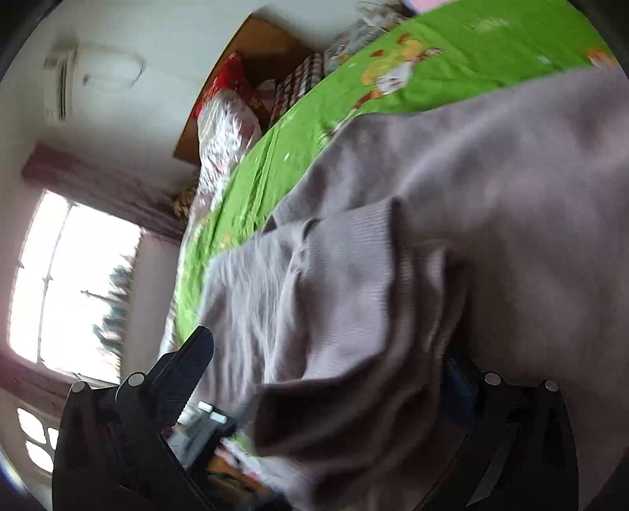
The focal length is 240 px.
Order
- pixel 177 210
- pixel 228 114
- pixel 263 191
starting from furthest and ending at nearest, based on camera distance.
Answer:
pixel 177 210
pixel 228 114
pixel 263 191

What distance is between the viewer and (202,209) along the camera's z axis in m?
1.413

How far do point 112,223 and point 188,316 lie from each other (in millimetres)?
2293

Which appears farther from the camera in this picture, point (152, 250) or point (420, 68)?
point (152, 250)

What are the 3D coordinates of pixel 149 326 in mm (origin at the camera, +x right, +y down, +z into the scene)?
(-1603, 640, 1883)

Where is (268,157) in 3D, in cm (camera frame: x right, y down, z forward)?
(-9.6, -20.6, 45.0)

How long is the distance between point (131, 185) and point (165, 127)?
827 millimetres

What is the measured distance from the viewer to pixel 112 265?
1837mm

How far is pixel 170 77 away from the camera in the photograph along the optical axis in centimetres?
112.8

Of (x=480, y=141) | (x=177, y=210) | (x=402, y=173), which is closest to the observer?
(x=480, y=141)

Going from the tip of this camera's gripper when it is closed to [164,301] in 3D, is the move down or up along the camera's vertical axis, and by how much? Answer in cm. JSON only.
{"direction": "down", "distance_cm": 36.7}

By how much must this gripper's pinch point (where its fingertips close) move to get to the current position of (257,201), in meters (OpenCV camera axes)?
(-0.108, -0.144, 0.294)

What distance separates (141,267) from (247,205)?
223.8 centimetres

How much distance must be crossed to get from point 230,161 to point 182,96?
958 millimetres

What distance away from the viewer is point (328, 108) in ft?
1.079

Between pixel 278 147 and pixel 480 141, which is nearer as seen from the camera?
pixel 480 141

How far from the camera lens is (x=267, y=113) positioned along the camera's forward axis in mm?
1141

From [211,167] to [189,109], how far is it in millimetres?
662

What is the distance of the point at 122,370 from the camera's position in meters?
1.569

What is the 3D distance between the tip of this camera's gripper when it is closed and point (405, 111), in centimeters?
22.4

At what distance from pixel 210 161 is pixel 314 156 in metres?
1.373

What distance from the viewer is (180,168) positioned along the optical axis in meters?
2.050

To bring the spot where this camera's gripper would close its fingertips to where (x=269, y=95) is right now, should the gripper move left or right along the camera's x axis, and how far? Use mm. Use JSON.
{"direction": "left", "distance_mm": 280}

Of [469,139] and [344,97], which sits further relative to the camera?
[344,97]

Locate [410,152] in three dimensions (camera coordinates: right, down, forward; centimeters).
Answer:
(7.2, -8.3, 16.4)

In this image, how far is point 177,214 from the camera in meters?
2.015

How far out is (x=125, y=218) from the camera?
1.809m
